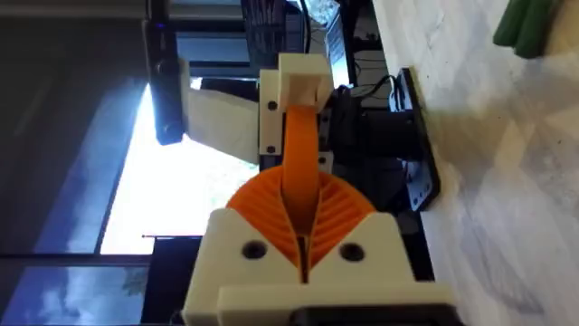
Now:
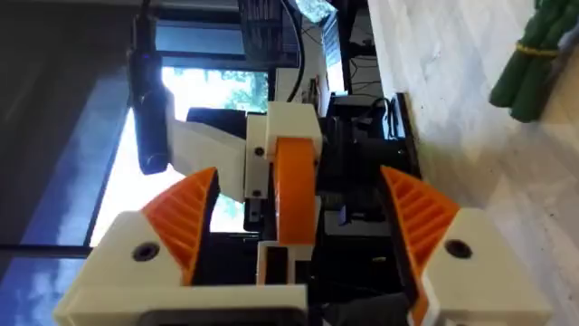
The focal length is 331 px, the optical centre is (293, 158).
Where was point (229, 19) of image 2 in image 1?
[234, 29]
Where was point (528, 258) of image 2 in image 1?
[539, 192]
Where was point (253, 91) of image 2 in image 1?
hidden
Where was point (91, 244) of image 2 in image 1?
[102, 252]
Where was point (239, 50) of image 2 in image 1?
[244, 57]
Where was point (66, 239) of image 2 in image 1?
[77, 247]
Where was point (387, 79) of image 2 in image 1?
[393, 58]
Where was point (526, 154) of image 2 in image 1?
[531, 92]
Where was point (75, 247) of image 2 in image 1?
[86, 255]
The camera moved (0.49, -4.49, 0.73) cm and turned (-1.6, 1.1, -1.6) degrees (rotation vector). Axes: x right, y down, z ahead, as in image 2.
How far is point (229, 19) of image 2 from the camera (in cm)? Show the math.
Same point in image 1: (234, 29)
Lens distortion: small
Corrected for the turn = (234, 29) rotated by (1.6, -1.1, 1.6) degrees = (231, 16)
Parallax in y = 16 - 19 = -3 px, too small to triangulate
Depth by eye ~ 308.1 cm
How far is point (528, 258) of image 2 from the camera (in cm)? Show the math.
Same point in image 1: (539, 192)
Lens distortion: small
Corrected for the turn = (539, 192) rotated by (1.6, -1.1, 1.6) degrees = (528, 189)
Parallax in y = 189 - 258 = -69 px
Pixels from centre = 189 - 158 = 31 px
Depth = (focal length * move down - pixels from centre * move ahead) / parallax = (331 * (-4.49) - 31 * 0.73) / (-69) = (-1486.19 - 22.63) / (-69) = -1508.82 / (-69) = 21.9 cm
